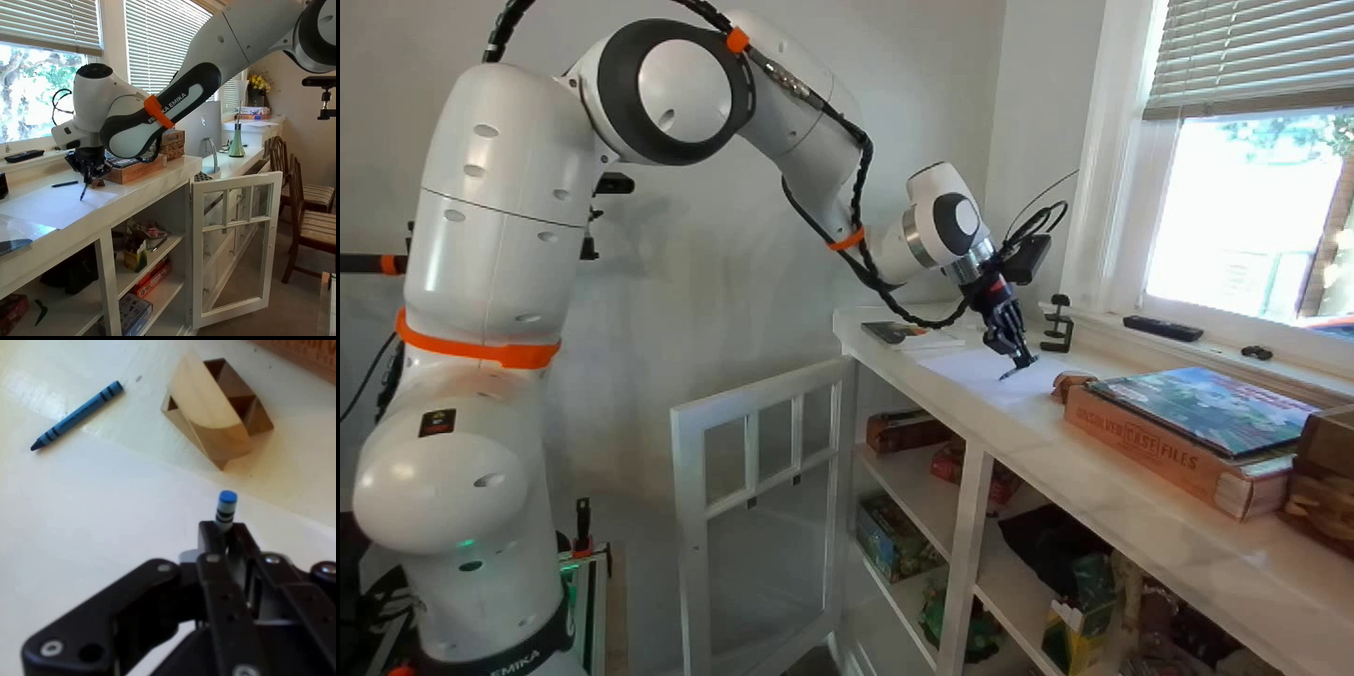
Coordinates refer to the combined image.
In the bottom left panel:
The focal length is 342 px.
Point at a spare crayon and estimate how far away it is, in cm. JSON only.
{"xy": [78, 416], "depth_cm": 25.5}
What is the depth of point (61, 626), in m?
0.091
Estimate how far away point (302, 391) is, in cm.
21.2
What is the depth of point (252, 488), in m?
0.213
